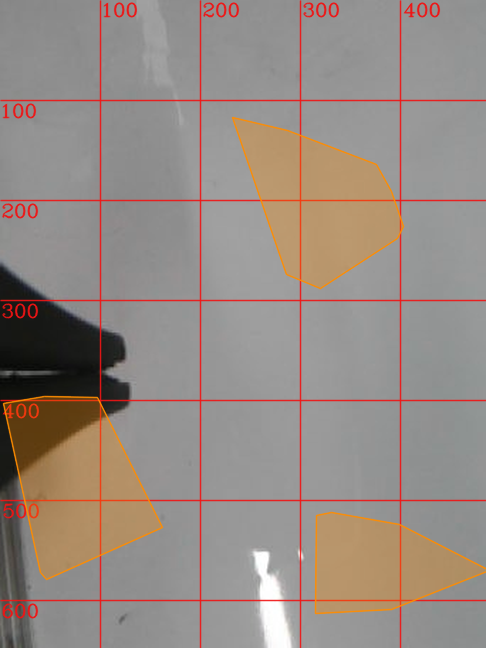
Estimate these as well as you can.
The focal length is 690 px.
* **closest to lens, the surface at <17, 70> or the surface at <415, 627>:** the surface at <415, 627>
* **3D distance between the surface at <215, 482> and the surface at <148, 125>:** 110 millimeters
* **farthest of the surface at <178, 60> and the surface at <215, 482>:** the surface at <178, 60>
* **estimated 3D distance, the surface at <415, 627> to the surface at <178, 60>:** 177 millimeters
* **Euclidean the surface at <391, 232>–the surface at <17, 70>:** 126 millimeters
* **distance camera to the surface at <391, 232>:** 201 millimeters
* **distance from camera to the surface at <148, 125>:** 219 millimeters
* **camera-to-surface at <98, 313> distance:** 207 millimeters
